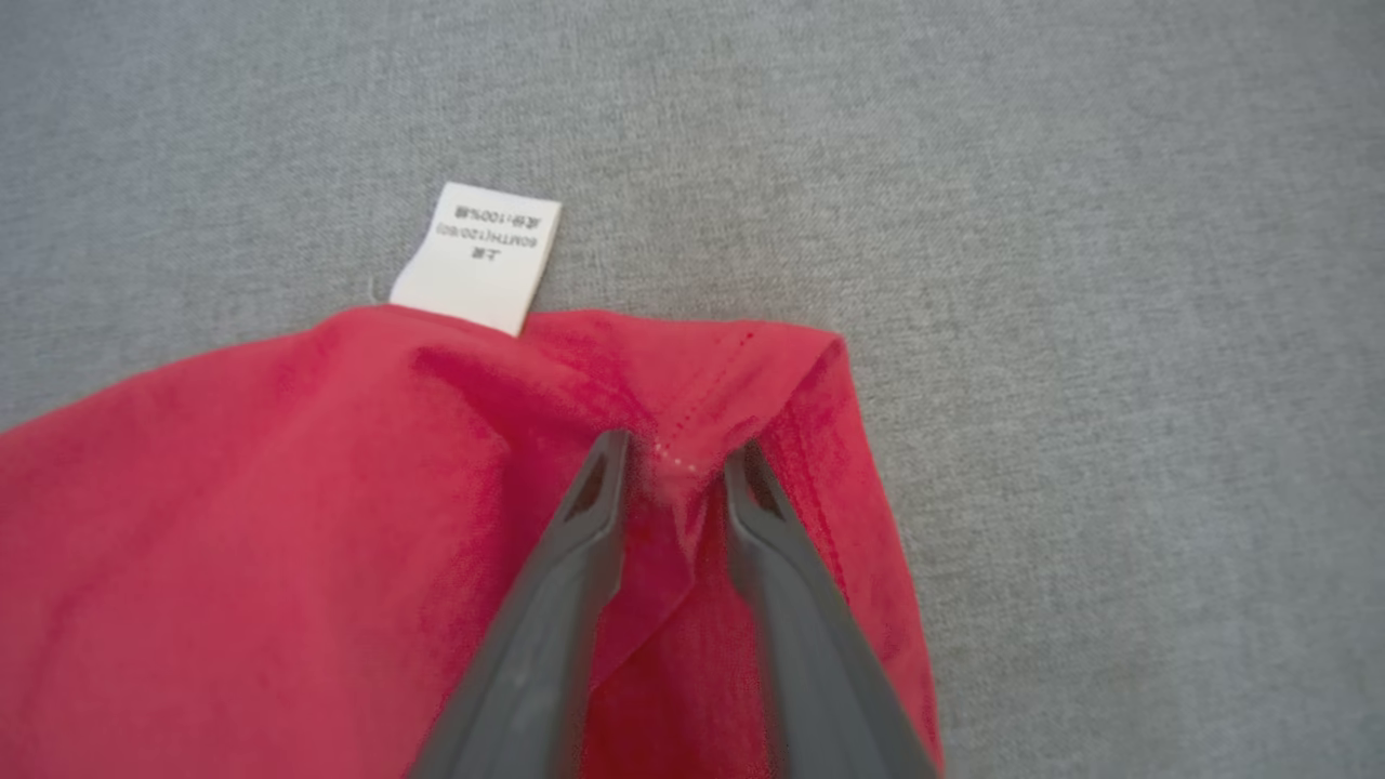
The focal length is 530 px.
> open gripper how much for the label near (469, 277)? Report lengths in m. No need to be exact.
roughly 0.03 m
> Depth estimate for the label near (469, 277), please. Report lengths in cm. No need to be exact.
That's 11 cm.
